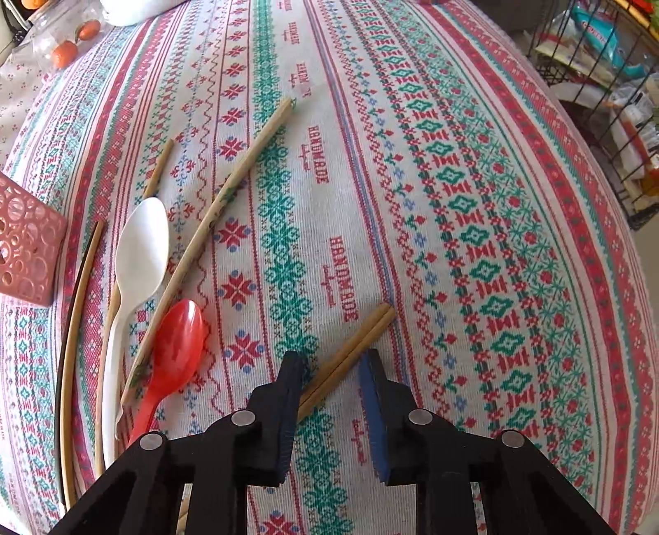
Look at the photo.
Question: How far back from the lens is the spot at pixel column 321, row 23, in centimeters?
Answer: ~19.4 centimeters

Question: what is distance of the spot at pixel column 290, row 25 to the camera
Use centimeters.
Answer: ~19.5 centimeters

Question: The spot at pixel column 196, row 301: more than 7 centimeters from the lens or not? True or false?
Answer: true

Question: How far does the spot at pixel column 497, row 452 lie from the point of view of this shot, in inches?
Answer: ~2.4 inches

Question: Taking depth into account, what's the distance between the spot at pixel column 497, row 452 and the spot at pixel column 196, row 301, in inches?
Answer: ~5.3 inches

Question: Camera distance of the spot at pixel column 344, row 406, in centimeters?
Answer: ~11.9 centimeters

